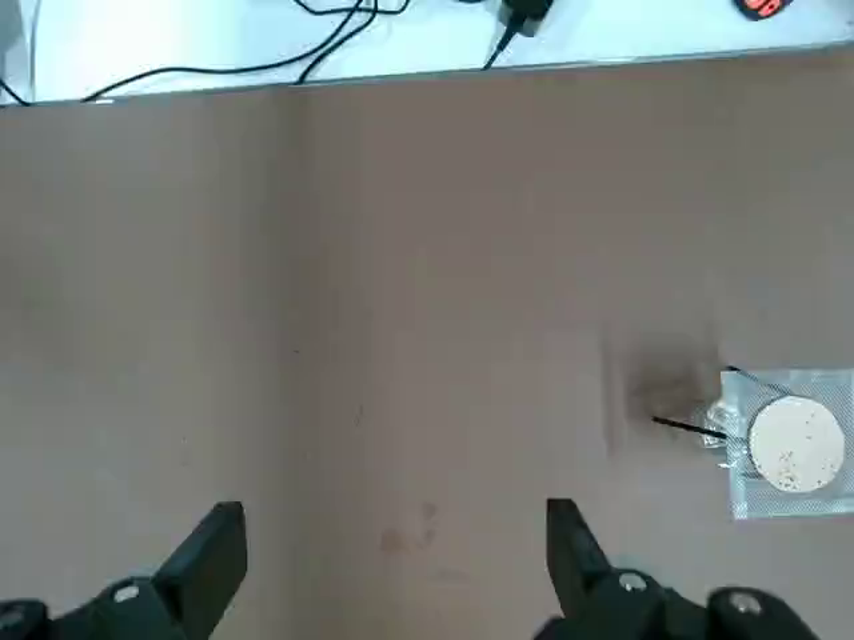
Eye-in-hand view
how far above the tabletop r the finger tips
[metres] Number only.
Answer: 0.412
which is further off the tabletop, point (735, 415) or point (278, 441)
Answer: point (735, 415)
